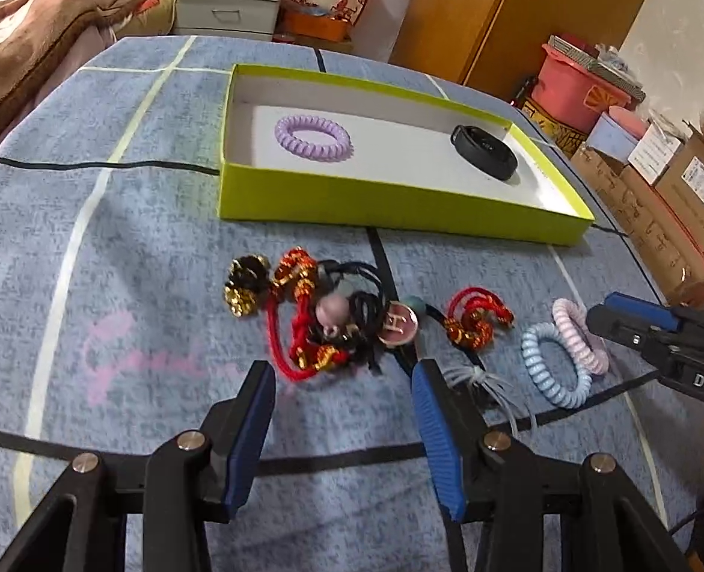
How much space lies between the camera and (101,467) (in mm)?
62

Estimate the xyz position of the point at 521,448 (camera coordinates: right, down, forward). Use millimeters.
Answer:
(39, 38, 73)

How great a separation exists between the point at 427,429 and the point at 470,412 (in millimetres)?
15

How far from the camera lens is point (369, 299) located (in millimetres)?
153

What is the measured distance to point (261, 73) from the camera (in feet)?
0.816

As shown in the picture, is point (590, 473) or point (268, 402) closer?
point (590, 473)

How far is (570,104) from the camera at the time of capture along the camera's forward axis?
0.894 metres

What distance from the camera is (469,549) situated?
0.360ft

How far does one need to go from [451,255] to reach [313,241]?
0.272 ft

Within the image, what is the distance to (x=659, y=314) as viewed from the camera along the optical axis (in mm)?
184

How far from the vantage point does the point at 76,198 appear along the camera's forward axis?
0.154 metres

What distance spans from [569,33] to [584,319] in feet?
3.942

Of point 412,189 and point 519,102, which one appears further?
point 519,102

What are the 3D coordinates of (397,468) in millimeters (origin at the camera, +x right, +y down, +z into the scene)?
(17, 68, 126)

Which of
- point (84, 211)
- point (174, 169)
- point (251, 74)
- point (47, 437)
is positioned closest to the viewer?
point (47, 437)

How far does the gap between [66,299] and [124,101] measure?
189 mm

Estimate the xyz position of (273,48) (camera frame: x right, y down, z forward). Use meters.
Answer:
(-0.091, -0.279, 0.363)

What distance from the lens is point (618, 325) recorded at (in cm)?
17.5

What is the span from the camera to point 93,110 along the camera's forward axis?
0.207 metres

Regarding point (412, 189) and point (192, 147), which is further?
point (192, 147)

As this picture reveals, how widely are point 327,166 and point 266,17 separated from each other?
48.86 inches

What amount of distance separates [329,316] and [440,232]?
0.346ft

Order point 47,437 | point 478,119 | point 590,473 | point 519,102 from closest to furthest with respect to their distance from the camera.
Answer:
1. point 590,473
2. point 47,437
3. point 478,119
4. point 519,102
